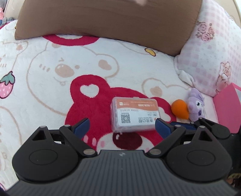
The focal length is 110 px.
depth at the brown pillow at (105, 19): 26.7 centimetres.
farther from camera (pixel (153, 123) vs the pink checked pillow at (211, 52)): The pink checked pillow at (211, 52).
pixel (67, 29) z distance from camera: 27.3 centimetres.
